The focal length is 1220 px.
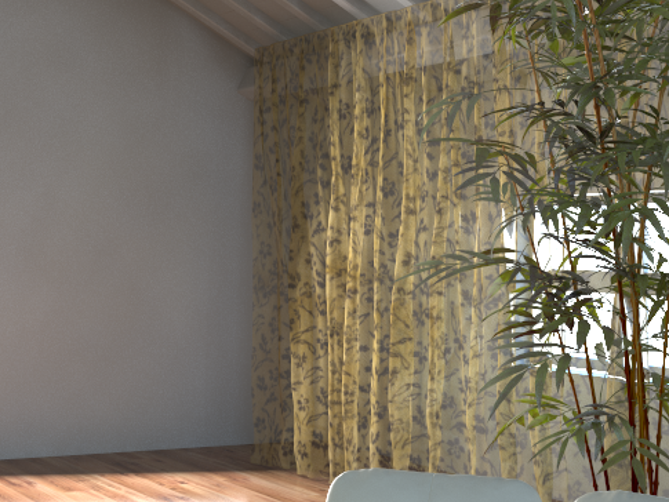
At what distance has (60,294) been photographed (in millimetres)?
7477

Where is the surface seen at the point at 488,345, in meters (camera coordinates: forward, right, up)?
(14.92, 1.81, -1.11)

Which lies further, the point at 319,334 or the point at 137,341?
the point at 319,334

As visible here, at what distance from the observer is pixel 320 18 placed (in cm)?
719

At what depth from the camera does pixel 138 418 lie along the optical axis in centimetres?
778

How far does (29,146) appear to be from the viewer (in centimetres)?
735

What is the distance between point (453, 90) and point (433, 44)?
7.42m

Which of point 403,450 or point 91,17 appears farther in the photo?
point 403,450

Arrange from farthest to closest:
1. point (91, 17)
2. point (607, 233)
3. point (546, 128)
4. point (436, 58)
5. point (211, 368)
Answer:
point (436, 58) → point (211, 368) → point (91, 17) → point (546, 128) → point (607, 233)

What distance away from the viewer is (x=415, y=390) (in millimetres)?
15947

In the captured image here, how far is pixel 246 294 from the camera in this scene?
8.22 meters

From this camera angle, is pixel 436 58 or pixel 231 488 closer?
pixel 231 488

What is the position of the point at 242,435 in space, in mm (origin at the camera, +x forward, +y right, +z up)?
(8214, -620, -1226)

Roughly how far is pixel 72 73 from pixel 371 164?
9.84 m

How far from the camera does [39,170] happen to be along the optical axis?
739 cm

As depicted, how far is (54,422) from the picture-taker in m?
7.46

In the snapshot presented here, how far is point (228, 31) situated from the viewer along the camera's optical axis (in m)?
7.82

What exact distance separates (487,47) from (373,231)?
341 centimetres

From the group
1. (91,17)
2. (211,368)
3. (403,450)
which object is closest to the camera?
(91,17)

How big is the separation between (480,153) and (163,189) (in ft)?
15.6

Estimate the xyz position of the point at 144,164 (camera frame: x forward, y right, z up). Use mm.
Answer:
(7791, -1223, 554)

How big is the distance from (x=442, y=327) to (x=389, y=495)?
18.9 metres

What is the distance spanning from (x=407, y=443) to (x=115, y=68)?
53.3ft
